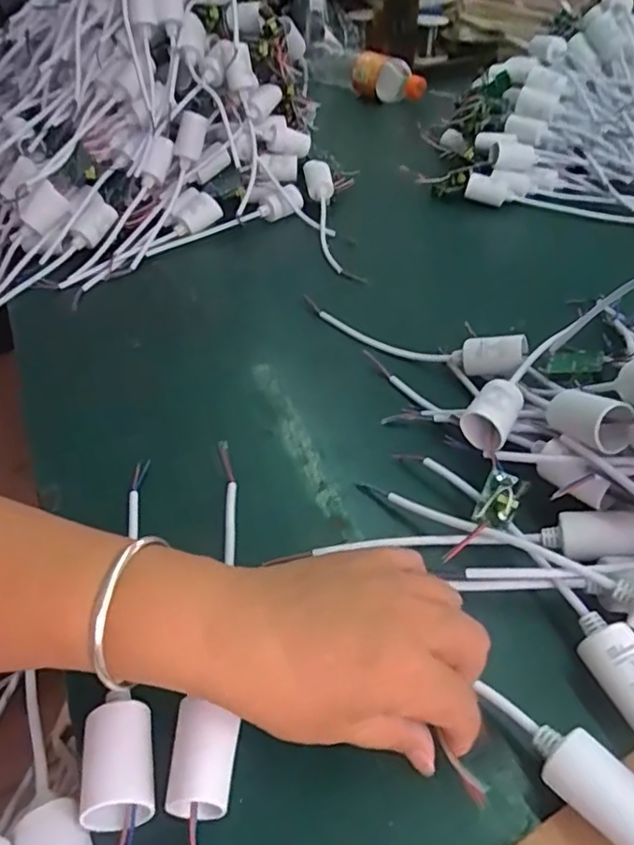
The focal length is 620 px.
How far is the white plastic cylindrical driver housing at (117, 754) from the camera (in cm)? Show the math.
Endpoints: (115, 693), (115, 832)
Real size: about 5.9 cm
Size in the image = 832 - 693 = 139 px
Depth = focal length * real size / size in the image = 620 * 5.9 / 139 = 26.3 cm
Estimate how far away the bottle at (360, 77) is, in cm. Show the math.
Endpoints: (307, 54), (425, 90)
Real size: about 19.6 cm
Size in the image = sqrt((425 - 307)^2 + (90 - 54)^2) = 123 px
Depth = focal length * real size / size in the image = 620 * 19.6 / 123 = 98.8 cm
